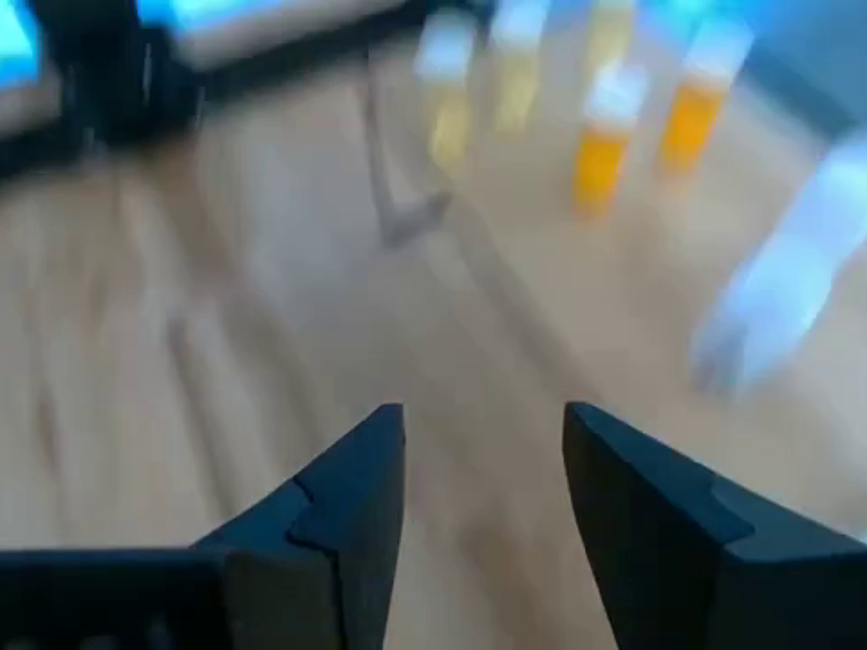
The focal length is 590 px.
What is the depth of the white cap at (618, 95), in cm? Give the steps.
True span ~ 2.6 cm
Endpoints: (591, 91), (645, 99)
Span in the image = sqrt((645 - 591)**2 + (99 - 91)**2) = 55 px
Distance from the camera = focal length * true span / span in the image = 590 * 2.6 / 55 = 27.9 cm
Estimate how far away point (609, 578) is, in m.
0.09
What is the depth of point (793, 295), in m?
0.21
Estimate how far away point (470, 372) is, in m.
0.43
